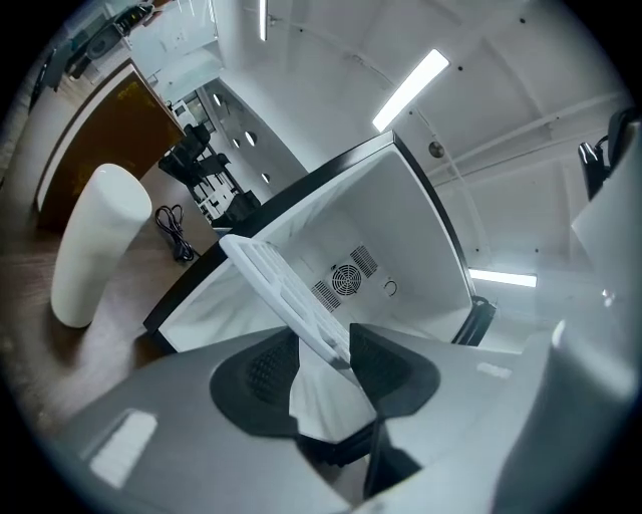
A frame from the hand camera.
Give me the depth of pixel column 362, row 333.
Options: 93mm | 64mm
93mm
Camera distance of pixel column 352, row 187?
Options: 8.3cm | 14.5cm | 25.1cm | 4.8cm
25.1cm
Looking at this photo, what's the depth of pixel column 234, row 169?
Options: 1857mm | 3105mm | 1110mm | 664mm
3105mm
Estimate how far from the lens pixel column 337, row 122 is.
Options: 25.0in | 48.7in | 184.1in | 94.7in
94.7in
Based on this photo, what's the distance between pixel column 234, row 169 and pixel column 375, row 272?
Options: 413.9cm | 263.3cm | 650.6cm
413.9cm
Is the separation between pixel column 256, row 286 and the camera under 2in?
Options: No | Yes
No
